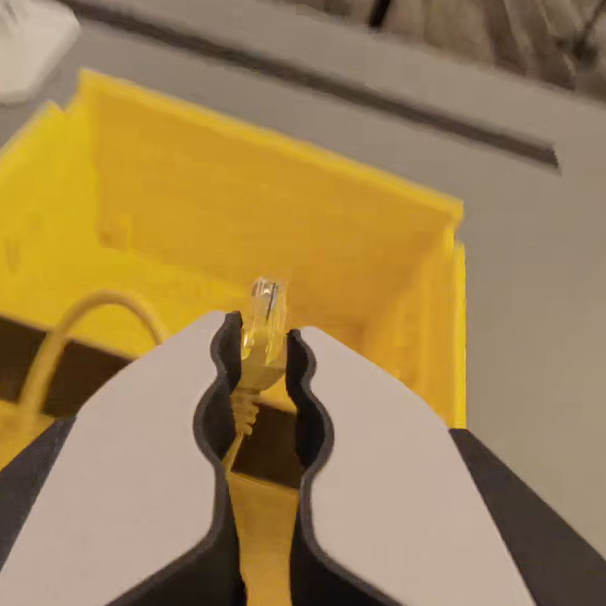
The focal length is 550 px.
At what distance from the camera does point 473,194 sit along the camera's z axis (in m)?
0.532

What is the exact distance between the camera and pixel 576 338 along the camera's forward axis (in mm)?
433

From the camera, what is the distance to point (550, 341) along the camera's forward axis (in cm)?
42.4

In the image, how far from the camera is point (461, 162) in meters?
0.563

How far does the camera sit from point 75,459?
0.262 feet

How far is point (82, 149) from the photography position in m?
0.302

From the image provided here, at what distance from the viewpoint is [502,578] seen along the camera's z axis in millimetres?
67
